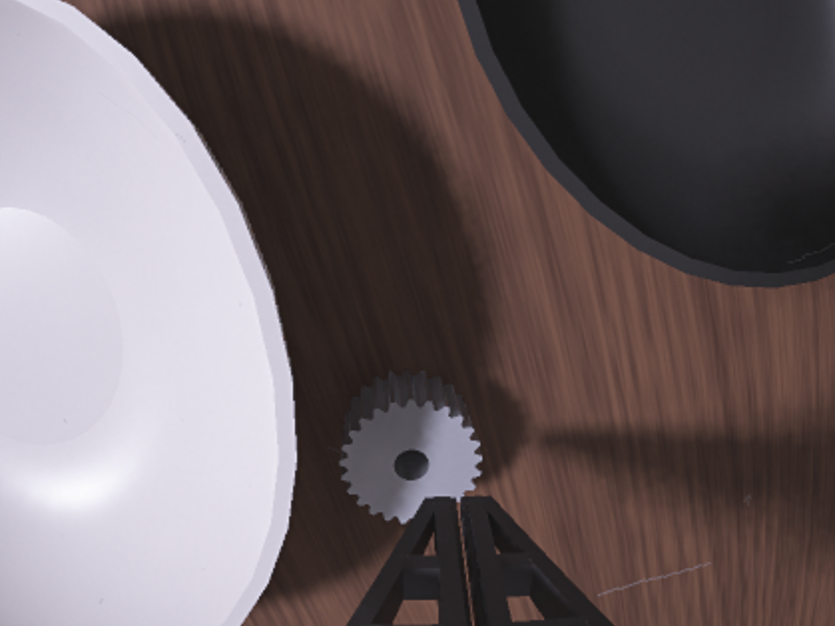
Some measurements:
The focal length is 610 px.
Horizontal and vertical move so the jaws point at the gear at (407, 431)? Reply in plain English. Go 1.0 centimetres left and 0.7 centimetres up.
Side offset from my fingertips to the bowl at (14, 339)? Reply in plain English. My estimate is 10.9 centimetres left.
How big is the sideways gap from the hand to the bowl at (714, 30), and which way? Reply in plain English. It comes to 6.3 centimetres right.
